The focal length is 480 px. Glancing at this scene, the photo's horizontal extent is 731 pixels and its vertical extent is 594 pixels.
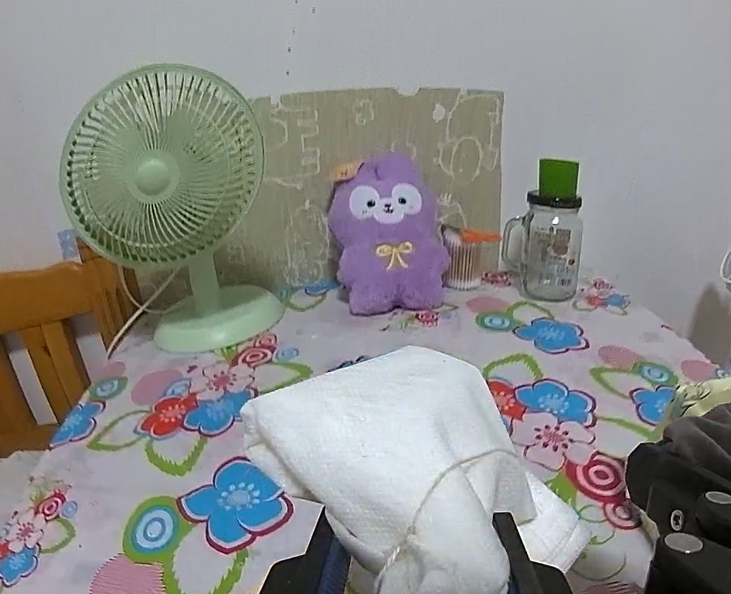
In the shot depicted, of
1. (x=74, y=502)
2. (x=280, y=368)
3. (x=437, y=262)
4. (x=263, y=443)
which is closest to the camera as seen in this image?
(x=263, y=443)

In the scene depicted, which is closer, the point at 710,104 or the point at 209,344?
the point at 209,344

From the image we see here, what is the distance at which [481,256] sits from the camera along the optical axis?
0.64 m

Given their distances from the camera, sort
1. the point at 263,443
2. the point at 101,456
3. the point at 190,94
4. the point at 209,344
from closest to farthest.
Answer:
1. the point at 263,443
2. the point at 101,456
3. the point at 190,94
4. the point at 209,344

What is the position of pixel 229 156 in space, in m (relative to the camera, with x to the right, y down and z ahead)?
(-0.134, -0.143, 0.445)

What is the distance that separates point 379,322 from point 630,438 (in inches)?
12.50

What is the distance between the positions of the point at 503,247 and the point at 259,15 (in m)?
0.51

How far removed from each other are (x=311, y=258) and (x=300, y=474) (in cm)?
61.5

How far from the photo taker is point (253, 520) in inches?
11.16

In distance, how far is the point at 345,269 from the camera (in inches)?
23.37

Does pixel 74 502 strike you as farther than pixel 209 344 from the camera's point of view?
No

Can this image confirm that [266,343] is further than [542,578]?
Yes

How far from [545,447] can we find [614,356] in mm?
188

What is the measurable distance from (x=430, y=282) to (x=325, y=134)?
263mm

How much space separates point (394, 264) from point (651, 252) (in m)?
0.51

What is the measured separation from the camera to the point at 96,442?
1.244 ft

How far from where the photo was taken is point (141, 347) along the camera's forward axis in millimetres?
562

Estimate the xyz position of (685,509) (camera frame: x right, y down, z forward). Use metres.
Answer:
(0.075, 0.046, 0.084)

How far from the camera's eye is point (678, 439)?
0.11 metres

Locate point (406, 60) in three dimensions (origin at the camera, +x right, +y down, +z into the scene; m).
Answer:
(0.048, -0.342, 0.620)

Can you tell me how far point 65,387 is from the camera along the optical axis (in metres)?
0.69

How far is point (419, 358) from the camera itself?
137 millimetres

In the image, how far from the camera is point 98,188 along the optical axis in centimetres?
42.0
